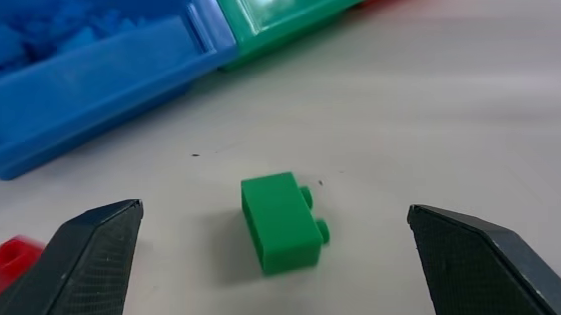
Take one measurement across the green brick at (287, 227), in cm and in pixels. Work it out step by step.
Physical size ≈ 3.3 cm
Edge pixels: (271, 175), (300, 268)
Apparent size = √((300 - 271)² + (268 - 175)²) = 97 px
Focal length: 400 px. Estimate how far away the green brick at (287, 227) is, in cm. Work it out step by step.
Depth = focal length · physical size / apparent size = 400 · 3.3 / 97 = 13.6 cm
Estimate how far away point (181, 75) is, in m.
0.161
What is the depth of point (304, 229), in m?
0.123
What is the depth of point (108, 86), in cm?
14.6
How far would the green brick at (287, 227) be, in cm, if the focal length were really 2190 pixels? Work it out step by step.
Depth = focal length · physical size / apparent size = 2190 · 3.3 / 97 = 74.5 cm
